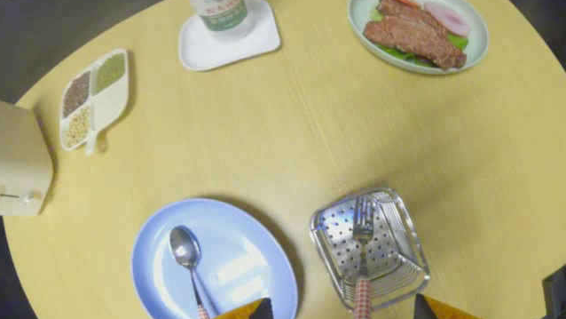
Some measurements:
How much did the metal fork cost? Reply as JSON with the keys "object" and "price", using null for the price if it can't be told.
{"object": "metal fork", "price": null}
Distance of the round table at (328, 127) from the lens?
14 inches
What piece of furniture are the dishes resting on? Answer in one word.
Table
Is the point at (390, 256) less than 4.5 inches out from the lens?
No
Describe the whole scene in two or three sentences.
A round table holds a blue plate with a spoon on it and a metal basket with a fork in it. Farther back are a plate of meat with greens, a cup-like container on a white tray, and a small divided dish holding what look like grains or spices. Part of a pale, boxy object is visible at the left edge.
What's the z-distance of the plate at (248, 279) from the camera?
12 inches
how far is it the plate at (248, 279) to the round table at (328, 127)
9 inches
